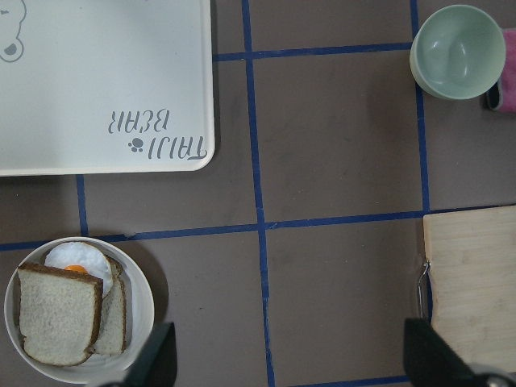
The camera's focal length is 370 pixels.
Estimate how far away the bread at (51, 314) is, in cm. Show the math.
Real span ≈ 11.0 cm
Edge pixels: (20, 314), (100, 314)
Span in pixels = 100 − 20 = 80 px
Depth = focal length × real span / span in pixels = 370 × 11.0 / 80 = 50.9 cm
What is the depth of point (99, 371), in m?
0.52
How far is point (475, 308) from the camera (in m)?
0.54
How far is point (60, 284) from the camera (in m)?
0.48
